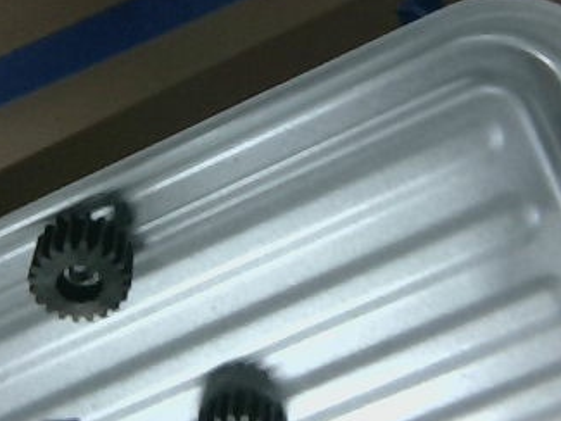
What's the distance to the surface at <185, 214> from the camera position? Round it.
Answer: Depth: 19 centimetres.
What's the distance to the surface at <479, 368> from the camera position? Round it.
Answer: Depth: 19 centimetres.
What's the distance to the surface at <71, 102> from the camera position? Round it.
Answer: Depth: 18 centimetres.
